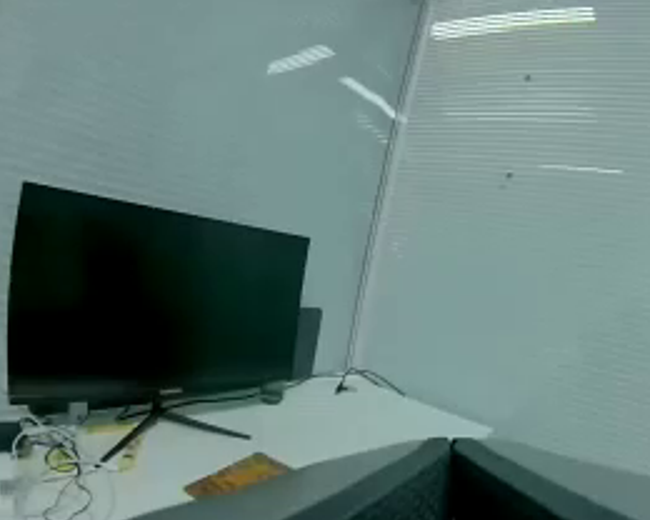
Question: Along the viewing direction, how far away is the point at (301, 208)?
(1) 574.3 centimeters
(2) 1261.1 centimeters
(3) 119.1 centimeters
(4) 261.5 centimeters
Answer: 3

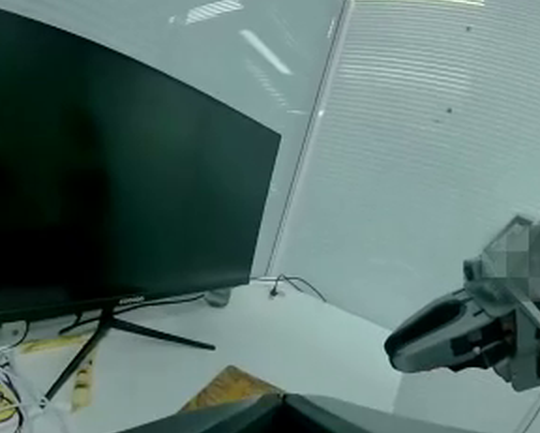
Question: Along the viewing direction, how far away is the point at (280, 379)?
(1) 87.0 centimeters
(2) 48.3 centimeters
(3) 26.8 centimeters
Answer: 2

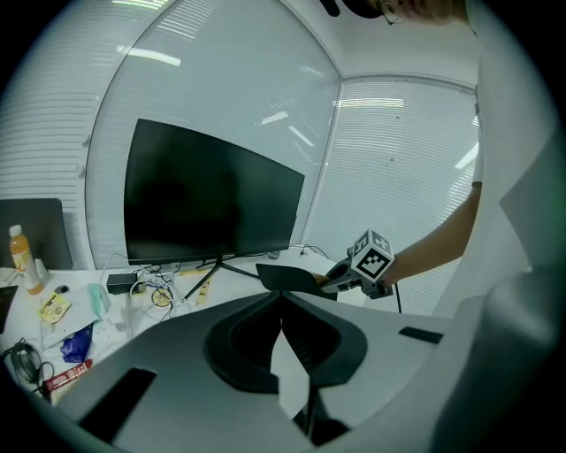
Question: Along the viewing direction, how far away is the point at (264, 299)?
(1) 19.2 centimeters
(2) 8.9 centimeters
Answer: 2

